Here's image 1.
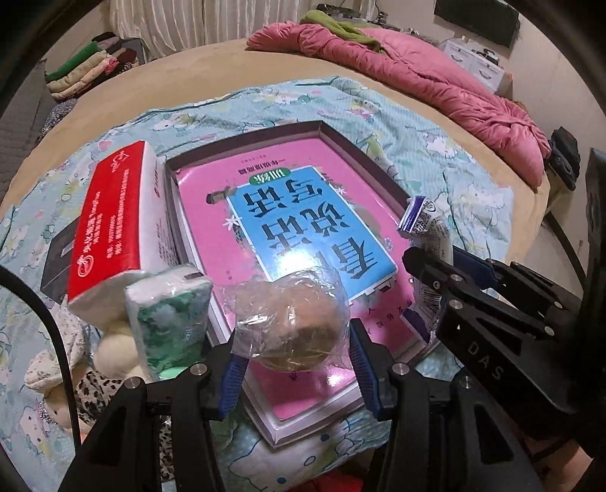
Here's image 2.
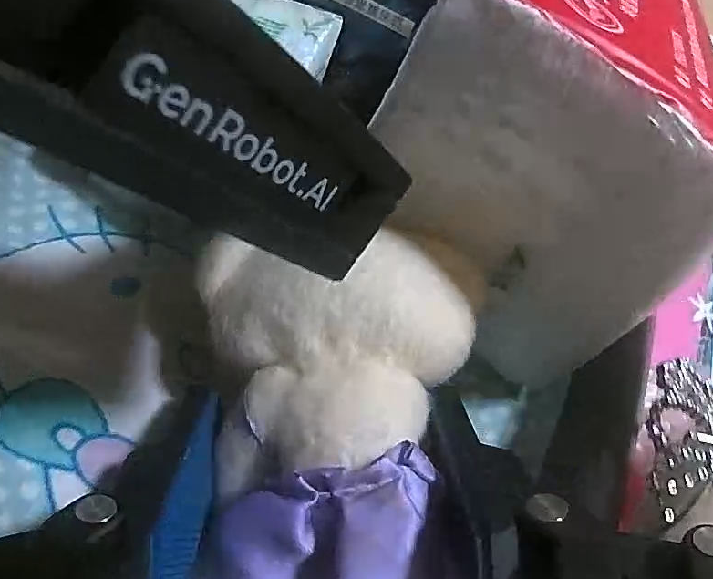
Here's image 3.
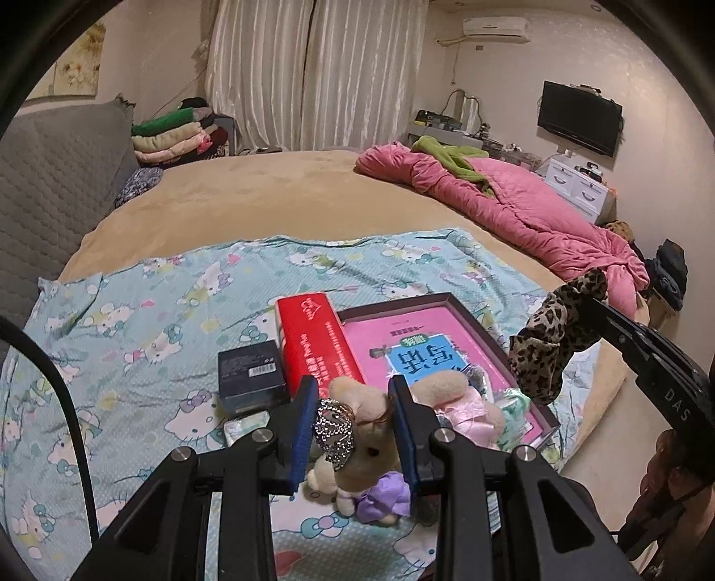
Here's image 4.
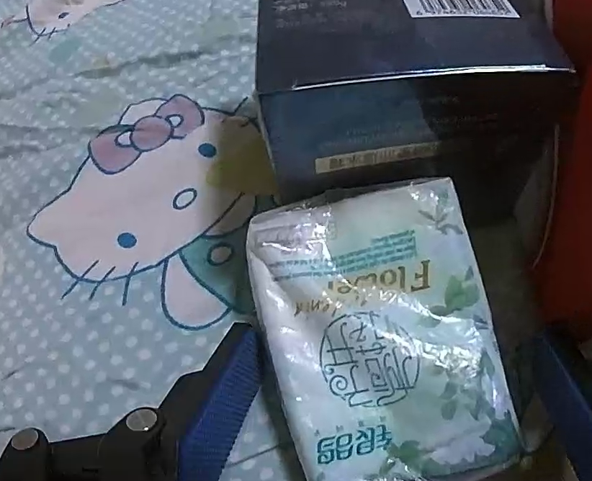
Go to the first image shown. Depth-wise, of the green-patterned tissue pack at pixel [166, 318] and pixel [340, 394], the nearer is the green-patterned tissue pack at pixel [166, 318].
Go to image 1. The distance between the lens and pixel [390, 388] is 2.7 in.
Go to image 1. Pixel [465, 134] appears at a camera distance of 16.6 in.
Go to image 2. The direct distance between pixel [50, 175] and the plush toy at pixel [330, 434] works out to 3.7 in.
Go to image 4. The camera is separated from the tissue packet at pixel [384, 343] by 3.9 in.
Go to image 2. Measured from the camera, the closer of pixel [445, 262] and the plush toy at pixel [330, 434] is the plush toy at pixel [330, 434].
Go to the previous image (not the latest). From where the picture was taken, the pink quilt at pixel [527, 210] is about 30.8 in away.
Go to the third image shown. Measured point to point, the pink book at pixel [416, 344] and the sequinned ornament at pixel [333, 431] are 12.4 in apart.
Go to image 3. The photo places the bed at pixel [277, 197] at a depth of 32.9 in.
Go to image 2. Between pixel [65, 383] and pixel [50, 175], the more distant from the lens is pixel [50, 175].
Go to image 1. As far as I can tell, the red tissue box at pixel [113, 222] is 4.7 in from the camera.
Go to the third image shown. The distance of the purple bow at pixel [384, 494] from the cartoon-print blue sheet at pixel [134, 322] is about 18.8 in.
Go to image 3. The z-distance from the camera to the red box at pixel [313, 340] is 11.5 in.
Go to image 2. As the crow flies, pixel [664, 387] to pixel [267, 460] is 3.2 in.
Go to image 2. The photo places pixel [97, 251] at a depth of 4.8 in.
